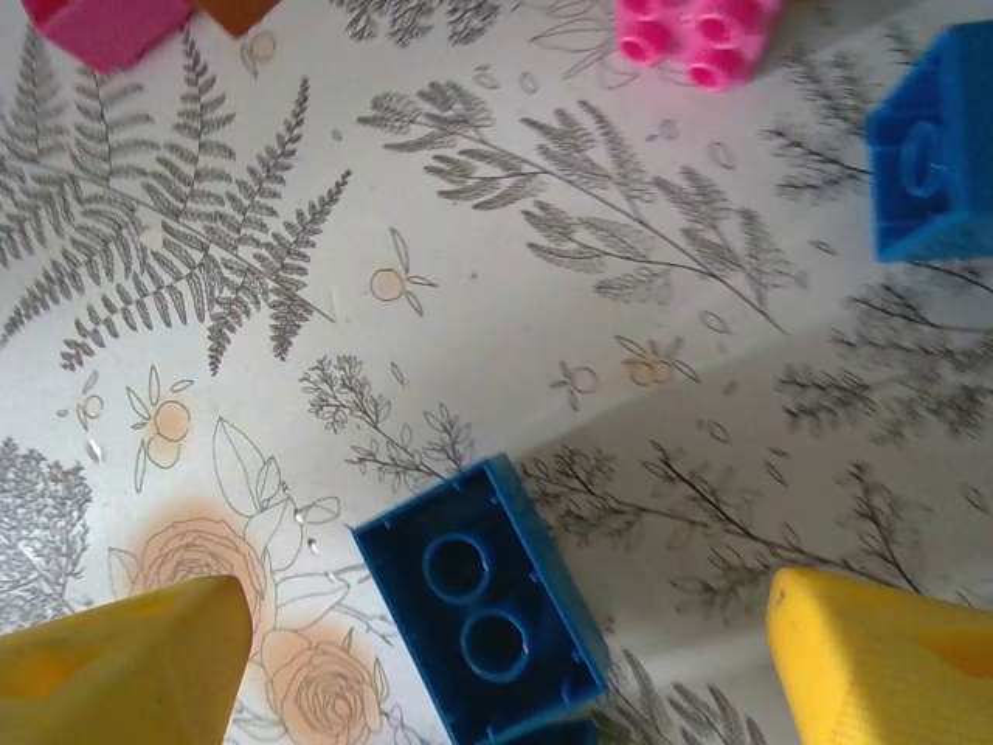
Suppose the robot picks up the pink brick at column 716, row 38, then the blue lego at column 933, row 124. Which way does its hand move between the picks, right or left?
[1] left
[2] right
2
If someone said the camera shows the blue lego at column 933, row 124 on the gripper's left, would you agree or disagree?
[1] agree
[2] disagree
2
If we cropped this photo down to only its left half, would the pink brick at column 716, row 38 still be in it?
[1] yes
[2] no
2
